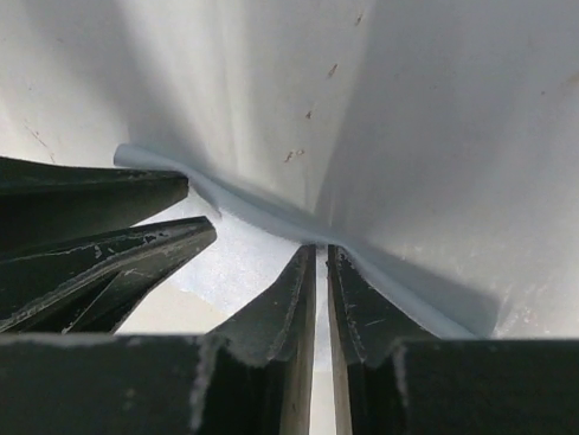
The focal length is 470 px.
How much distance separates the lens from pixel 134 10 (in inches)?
5.24

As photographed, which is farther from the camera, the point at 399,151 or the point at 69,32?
the point at 69,32

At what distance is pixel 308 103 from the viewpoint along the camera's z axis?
0.403ft

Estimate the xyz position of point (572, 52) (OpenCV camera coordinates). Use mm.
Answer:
(56, -33, 86)

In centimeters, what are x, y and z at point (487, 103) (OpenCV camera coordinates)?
(4.4, -2.6, 10.0)

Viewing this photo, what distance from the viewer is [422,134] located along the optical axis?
112mm

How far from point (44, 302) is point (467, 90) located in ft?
0.347

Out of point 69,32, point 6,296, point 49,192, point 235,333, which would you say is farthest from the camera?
point 69,32

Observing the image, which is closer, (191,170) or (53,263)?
(53,263)

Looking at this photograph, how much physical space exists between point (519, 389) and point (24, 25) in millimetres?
183

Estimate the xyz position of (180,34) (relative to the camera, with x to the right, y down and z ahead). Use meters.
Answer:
(-0.030, -0.051, 0.130)

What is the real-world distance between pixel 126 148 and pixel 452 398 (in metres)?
0.159

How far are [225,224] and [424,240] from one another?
7.1 cm

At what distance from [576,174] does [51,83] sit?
0.563ft

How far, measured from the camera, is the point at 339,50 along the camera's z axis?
0.110 meters

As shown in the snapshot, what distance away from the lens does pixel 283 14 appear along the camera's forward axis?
112mm

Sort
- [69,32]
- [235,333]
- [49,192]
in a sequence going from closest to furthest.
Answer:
[235,333] < [49,192] < [69,32]

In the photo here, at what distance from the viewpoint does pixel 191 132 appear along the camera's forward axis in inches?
5.93

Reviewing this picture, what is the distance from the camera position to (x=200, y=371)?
3.9 cm

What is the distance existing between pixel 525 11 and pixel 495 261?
2.56 inches

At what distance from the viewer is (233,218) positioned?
0.535 feet

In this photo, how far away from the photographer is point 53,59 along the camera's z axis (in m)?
0.163

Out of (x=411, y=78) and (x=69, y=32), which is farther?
(x=69, y=32)
